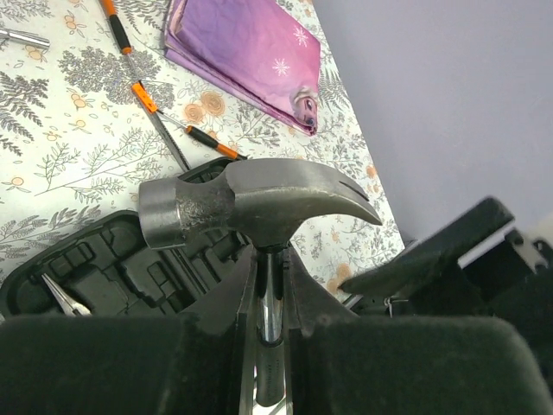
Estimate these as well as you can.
Prompt: Find the distance between pixel (175, 252) and the camera. Measure in mm. Roughly is fine.
Response: 365 mm

Prompt: Work out how far pixel (187, 73) is from the camera's viewpoint. Measure in mm. Roughly is fine.
Response: 469 mm

Prompt: How far does pixel (69, 284) lie from the point of view of this shot? Measure in mm. Roughly is fine.
Response: 296 mm

Prompt: How far from the camera would you say pixel (365, 98) is? Measure in mm. Roughly is fine.
Response: 771 mm

